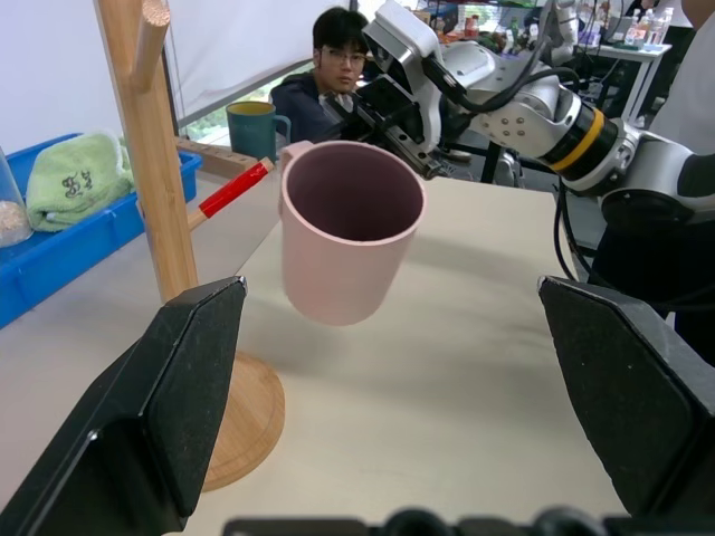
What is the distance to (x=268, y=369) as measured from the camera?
0.381 m

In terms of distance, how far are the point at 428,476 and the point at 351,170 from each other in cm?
22.4

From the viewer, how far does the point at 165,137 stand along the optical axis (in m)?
0.224

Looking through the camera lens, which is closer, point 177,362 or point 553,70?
point 177,362

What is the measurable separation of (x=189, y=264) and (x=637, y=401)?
24.6cm

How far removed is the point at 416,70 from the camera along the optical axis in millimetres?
309

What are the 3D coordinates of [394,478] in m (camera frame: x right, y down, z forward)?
(0.028, 0.150, 0.316)

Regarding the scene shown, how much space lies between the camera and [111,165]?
55.9cm

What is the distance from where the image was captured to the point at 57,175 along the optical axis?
0.566 meters

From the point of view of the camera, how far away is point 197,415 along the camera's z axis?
0.240 ft

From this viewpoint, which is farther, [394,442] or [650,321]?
[394,442]

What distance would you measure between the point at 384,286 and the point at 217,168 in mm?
540

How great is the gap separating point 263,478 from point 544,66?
38.3cm

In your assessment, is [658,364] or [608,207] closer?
[658,364]

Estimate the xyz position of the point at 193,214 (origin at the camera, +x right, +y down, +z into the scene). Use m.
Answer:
(-0.094, -0.032, 0.257)

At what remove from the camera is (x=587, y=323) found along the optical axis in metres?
0.083

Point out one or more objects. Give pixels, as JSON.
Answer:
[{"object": "person", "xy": [336, 57]}]

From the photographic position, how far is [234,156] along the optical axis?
0.737 metres
